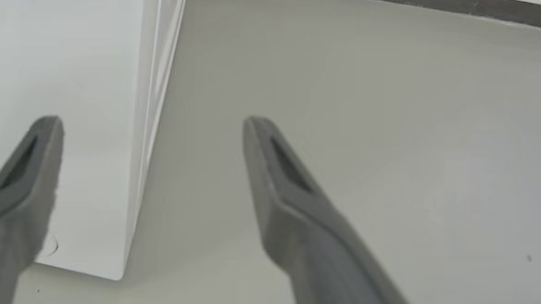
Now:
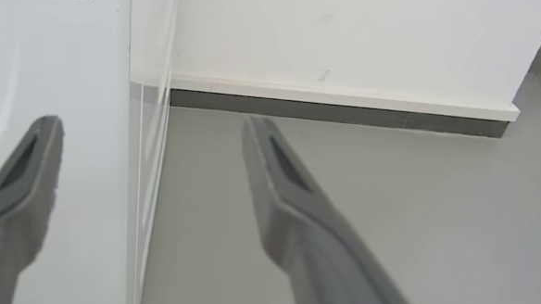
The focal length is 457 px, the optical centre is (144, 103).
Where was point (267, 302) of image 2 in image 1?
hidden
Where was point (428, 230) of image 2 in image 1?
[484, 131]
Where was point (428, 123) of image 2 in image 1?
[495, 10]
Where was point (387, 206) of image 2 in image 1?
[439, 100]
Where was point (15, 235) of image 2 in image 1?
on the gripper
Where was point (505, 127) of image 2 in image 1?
out of view
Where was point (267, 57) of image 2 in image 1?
out of view
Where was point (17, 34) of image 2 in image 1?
out of view
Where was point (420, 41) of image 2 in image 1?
out of view
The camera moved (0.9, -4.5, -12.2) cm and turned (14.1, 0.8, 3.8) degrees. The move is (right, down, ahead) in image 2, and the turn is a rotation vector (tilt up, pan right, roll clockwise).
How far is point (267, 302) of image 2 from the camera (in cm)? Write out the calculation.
Match in image 1: hidden, so can't triangulate
Depth by eye ≈ 60.9 cm
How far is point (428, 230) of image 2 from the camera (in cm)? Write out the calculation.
Match in image 1: (484, 131)
Lens distortion: too large to triangulate
Depth by eye ≈ 71.2 cm
